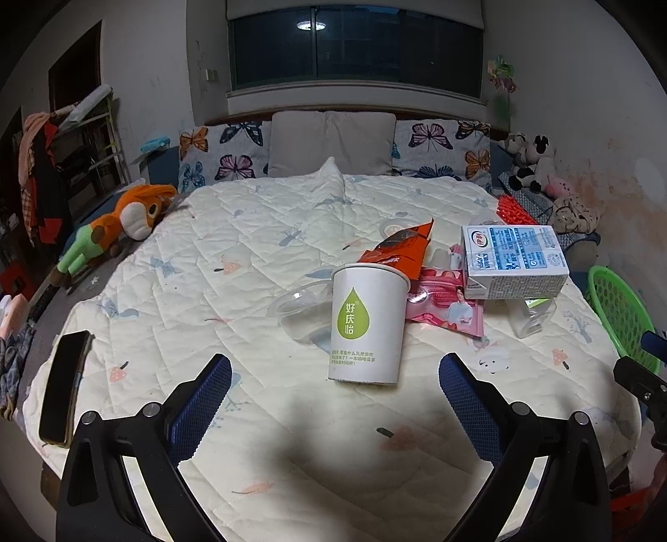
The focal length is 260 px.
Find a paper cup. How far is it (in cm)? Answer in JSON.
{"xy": [369, 292], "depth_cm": 17.6}
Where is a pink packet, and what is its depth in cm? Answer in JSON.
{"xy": [436, 302], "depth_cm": 22.7}
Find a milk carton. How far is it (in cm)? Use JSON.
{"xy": [508, 262], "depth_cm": 18.7}
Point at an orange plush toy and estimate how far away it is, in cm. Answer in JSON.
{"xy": [140, 206], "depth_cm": 37.8}
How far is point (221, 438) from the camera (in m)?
0.16
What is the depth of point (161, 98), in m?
0.98
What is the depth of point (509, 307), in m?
0.24
